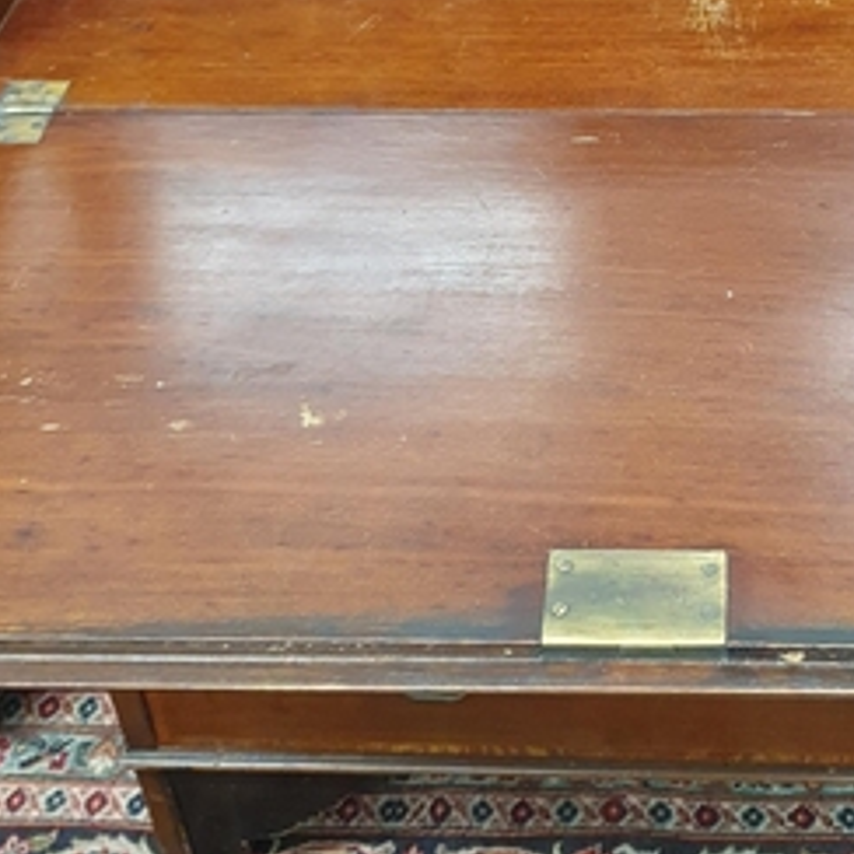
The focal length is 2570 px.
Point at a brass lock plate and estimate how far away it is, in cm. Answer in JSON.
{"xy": [635, 600], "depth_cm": 103.4}
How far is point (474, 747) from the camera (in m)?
1.336
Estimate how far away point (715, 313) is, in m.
1.130
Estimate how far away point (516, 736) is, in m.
1.330
